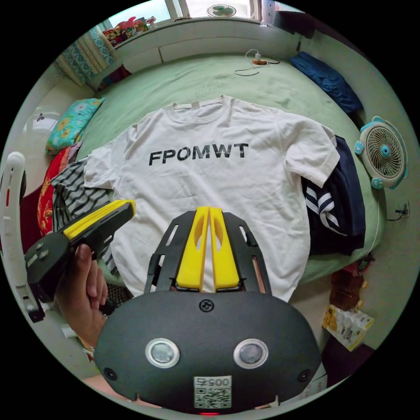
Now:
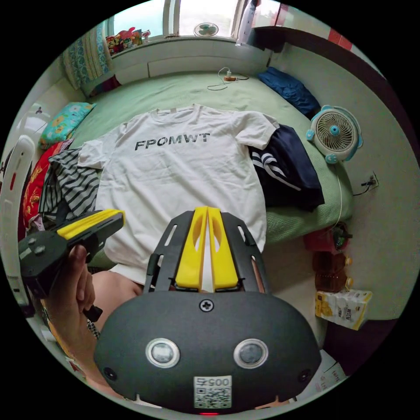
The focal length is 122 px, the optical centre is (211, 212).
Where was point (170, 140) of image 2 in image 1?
[194, 153]
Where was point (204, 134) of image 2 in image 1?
[241, 144]
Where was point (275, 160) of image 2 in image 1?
[333, 205]
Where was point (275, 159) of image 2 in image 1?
[334, 203]
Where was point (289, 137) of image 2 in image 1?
[345, 158]
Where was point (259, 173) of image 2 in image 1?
[311, 220]
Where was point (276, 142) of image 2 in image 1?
[339, 178]
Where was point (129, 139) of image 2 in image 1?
[141, 148]
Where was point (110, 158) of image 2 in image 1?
[121, 175]
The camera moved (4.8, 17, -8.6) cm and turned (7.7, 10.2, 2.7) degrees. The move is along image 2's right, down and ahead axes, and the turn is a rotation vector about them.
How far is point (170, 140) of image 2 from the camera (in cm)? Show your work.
Same point in image 1: (194, 153)
Lens distortion: too large to triangulate
Depth by eye ≈ 45.1 cm
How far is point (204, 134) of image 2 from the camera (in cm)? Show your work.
Same point in image 1: (241, 144)
Lens distortion: too large to triangulate
Depth by eye ≈ 46.1 cm
